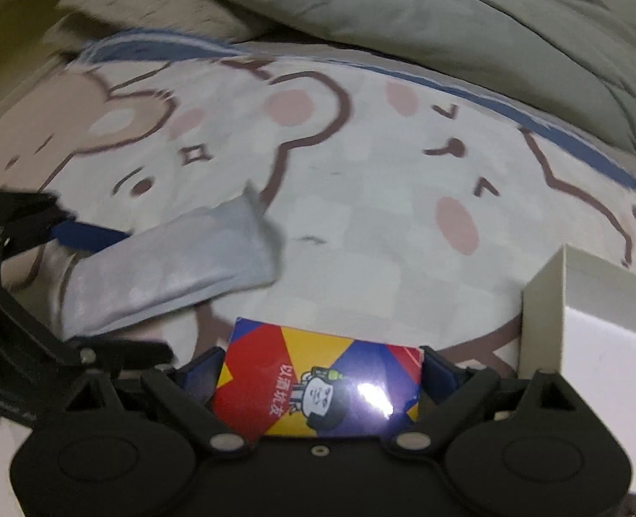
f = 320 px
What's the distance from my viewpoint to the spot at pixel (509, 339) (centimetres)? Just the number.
16.2

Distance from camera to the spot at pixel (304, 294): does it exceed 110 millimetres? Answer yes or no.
Yes.

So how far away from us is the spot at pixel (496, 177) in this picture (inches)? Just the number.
9.1

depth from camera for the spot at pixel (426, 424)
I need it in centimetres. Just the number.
5.9

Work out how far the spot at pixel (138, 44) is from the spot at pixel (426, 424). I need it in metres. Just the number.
0.552

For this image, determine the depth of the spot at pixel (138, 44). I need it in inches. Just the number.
13.6

